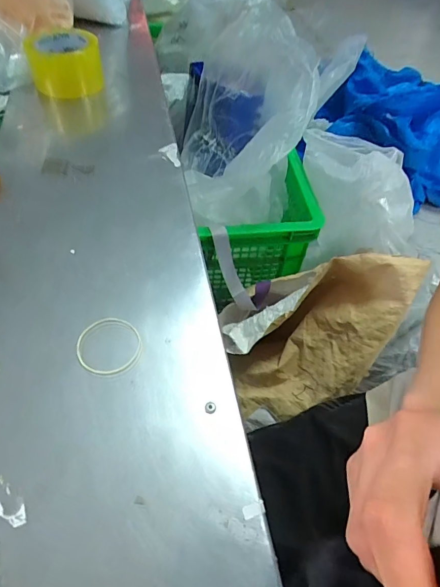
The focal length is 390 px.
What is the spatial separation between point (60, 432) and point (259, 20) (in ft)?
2.65

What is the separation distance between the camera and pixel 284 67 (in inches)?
28.71

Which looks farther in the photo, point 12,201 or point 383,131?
point 383,131

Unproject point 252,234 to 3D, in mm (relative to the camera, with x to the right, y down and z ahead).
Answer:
(61, -110, 726)

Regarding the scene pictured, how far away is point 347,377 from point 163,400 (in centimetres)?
40.9

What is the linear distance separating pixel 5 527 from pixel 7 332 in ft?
0.52

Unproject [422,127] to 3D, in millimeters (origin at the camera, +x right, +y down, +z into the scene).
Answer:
(587, -480, 1145)

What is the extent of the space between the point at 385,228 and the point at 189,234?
40.3 cm

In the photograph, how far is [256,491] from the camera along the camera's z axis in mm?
278

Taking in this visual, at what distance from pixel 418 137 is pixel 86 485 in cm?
123.3

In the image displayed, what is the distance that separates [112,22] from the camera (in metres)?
0.74

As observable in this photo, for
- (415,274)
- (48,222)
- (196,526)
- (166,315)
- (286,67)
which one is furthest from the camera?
(286,67)

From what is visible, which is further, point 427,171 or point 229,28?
point 427,171

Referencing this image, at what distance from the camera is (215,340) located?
359 millimetres

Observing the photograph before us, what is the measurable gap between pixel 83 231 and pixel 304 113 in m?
0.44

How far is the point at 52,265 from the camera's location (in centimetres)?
39.1

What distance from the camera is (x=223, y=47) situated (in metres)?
0.88

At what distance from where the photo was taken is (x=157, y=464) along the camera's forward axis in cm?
28.4

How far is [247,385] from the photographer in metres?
0.73

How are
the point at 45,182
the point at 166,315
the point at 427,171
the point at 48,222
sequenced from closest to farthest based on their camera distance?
1. the point at 166,315
2. the point at 48,222
3. the point at 45,182
4. the point at 427,171

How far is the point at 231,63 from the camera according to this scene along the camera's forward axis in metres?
0.89

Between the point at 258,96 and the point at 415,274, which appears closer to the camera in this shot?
the point at 415,274

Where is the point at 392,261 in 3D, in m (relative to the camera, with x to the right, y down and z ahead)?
(0.256, -0.047, 0.581)
